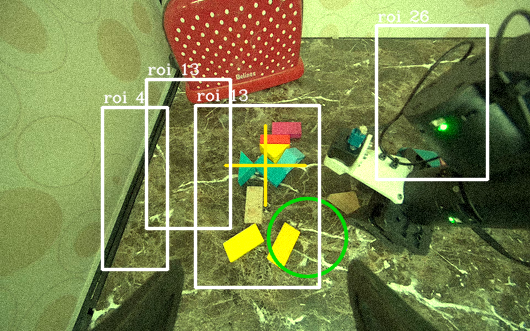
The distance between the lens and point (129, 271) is 11.9 inches.
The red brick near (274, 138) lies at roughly 14.6 inches from the camera.
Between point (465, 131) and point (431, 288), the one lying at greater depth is point (431, 288).
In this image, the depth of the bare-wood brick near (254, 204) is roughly 12.6 inches.
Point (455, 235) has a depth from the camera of 11.4 inches.
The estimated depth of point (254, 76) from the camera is 15.7 inches.
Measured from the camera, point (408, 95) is 16.1 inches away.
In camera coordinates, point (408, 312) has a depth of 2.4 inches.
